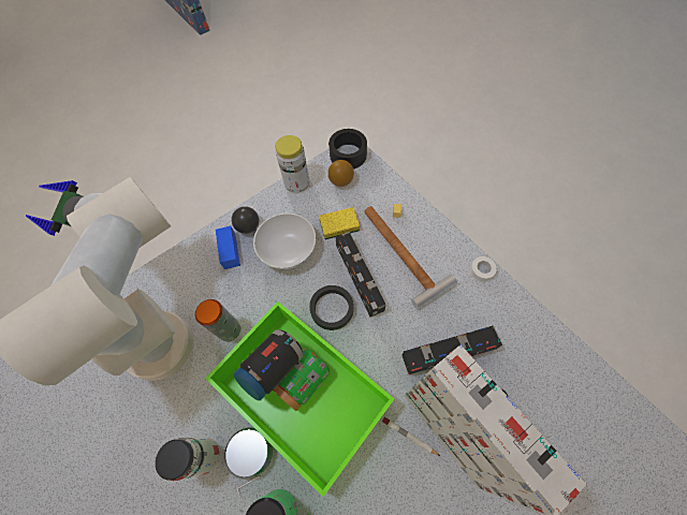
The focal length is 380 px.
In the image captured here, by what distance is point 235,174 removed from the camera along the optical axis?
209.1 cm

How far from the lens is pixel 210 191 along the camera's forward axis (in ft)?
6.708

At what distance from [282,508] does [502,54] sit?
2.788 metres

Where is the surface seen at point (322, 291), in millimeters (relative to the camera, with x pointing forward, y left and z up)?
(841, 47, -76)

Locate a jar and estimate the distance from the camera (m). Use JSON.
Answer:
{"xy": [268, 364], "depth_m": 0.661}

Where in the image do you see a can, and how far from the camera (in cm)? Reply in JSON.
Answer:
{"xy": [217, 320], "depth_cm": 70.8}

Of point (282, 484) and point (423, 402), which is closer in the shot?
point (423, 402)

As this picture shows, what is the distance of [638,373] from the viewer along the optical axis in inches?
61.54

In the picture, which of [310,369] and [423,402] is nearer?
[423,402]

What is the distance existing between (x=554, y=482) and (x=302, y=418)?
0.458 m

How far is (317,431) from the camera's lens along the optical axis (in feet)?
2.411

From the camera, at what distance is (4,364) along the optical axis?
2.677 feet

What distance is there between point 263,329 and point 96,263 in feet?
1.128

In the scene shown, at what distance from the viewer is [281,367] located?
673 mm

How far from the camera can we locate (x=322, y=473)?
27.69 inches

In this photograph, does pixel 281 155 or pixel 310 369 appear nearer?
pixel 310 369

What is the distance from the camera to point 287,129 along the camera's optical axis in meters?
2.227

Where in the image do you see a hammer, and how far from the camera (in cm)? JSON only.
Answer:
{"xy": [411, 263], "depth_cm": 86.4}

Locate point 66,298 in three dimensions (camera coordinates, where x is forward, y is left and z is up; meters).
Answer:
(0.470, 0.348, -0.052)

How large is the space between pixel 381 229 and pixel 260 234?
0.957 ft
